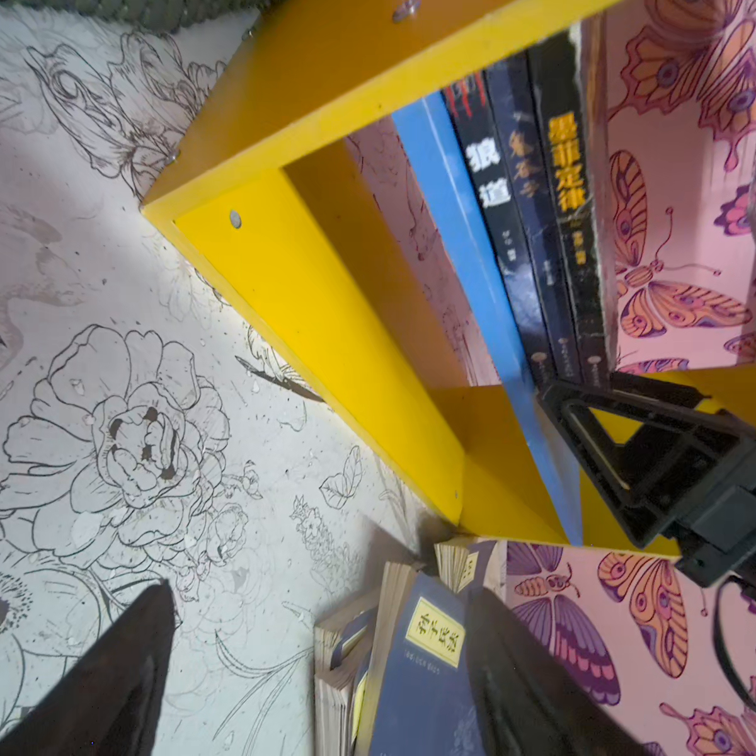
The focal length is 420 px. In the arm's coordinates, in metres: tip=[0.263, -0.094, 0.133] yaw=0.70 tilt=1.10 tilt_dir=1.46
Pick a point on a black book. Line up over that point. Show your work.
Black book: pixel (553, 56)
Spot straight below the gripper: (44, 550)
Offset right in the picture ≈ 0.048 m
Offset up in the picture ≈ 0.144 m
Picture right, in the arm's axes = (cos(yaw), sin(yaw)) = (cos(0.70), sin(0.70)) = (0.765, 0.644)
Picture up, in the arm's axes = (-sin(yaw), cos(yaw)) = (-0.644, 0.765)
Move = offset right · picture right + offset up · picture up = 0.048 · (0.765, 0.644) + 0.144 · (-0.644, 0.765) = (-0.056, 0.141) m
Goal = tip + move = (0.263, -0.094) + (-0.056, 0.141) = (0.207, 0.047) m
Distance to move = √((-0.056)² + 0.141²) = 0.152 m
Lined up already (within 0.02 m)? 0.152 ≥ 0.02, so no
